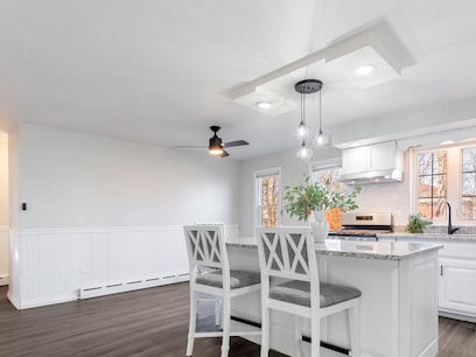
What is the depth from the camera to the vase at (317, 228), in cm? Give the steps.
Opposite edges: (316, 210), (322, 243)
Physical size across the view ≈ 28.3 cm
Size in the image = sqrt((322 - 316)^2 + (243 - 210)^2) = 34 px
Focal length ≈ 320 px
Distance = focal length * physical size / size in the image = 320 * 28.3 / 34 = 266.4 cm
